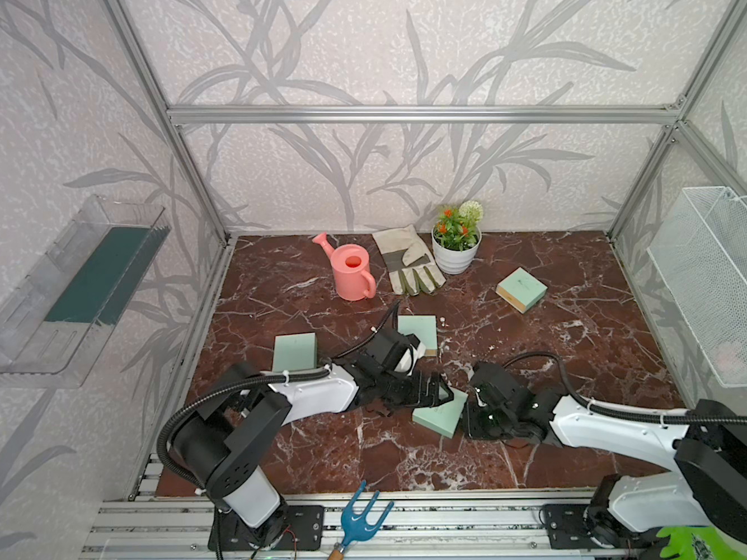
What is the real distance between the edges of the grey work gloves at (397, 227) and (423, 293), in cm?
24.3
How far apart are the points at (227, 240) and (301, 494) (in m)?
0.77
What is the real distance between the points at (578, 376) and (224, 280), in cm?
94.3
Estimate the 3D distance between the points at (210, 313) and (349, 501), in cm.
60.5
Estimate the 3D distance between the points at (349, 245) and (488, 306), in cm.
39.3
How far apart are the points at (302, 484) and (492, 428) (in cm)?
38.5
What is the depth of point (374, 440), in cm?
85.3
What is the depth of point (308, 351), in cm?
95.3
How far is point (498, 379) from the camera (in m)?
0.69
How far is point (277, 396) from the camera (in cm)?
48.5
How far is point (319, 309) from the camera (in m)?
1.06
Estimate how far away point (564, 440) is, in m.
0.60
